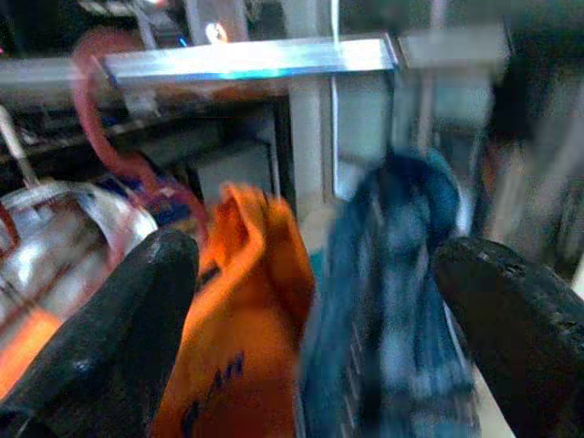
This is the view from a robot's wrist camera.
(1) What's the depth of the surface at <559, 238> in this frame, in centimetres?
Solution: Around 96.6 centimetres.
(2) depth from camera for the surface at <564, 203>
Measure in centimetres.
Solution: It's roughly 95.5 centimetres from the lens.
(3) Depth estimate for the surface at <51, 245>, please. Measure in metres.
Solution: Looks like 0.350 metres.
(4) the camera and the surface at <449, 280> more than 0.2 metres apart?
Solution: no
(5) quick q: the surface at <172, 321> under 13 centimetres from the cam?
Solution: yes
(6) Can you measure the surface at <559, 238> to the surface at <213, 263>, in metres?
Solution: I'd say 1.018 metres.
